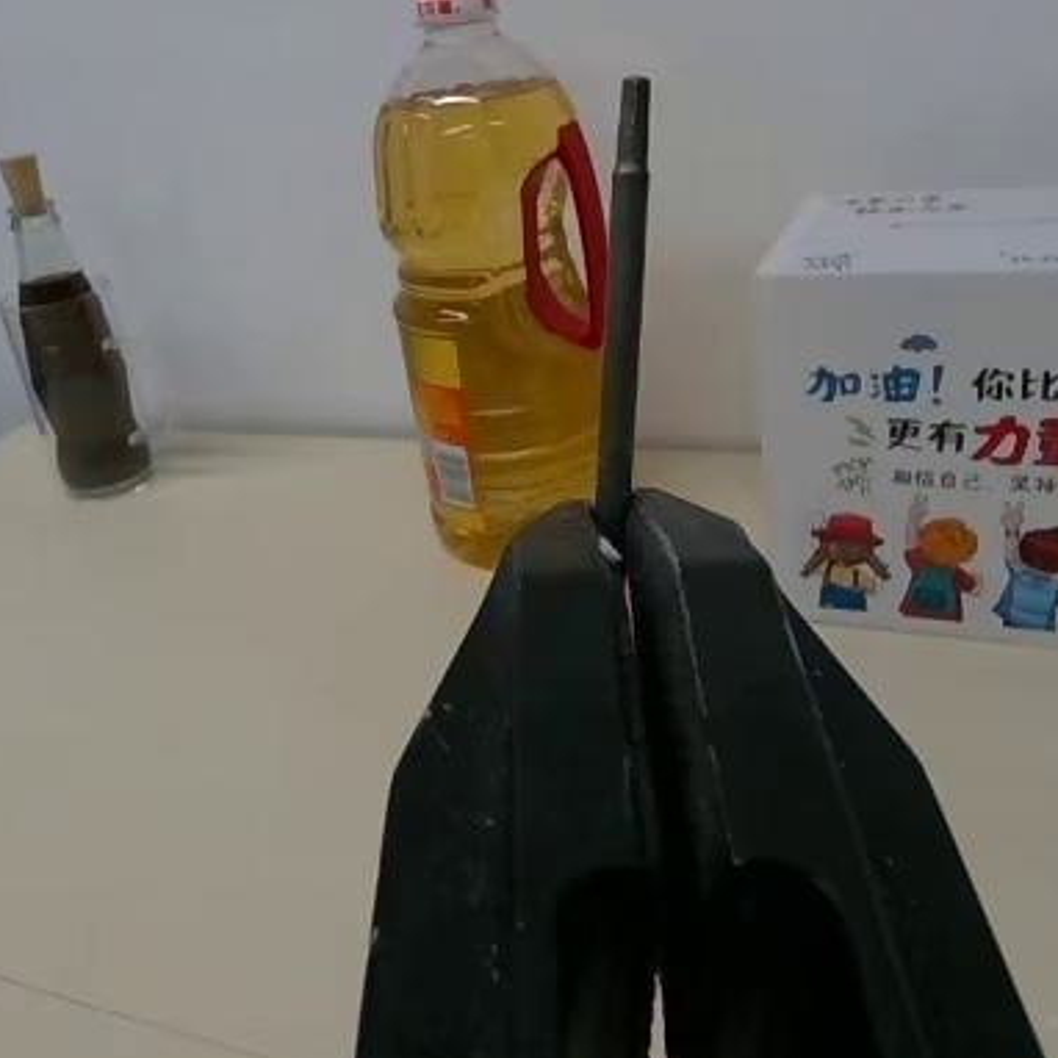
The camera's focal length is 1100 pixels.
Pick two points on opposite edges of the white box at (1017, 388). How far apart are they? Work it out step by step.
Actual size: about 18.1 cm
Opposite edges: (992, 638), (1038, 189)
Apparent size = sqrt((1038 - 992)^2 + (638 - 189)^2) = 451 px
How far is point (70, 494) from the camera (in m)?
0.667
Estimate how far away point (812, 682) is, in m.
0.070
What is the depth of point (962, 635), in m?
0.423
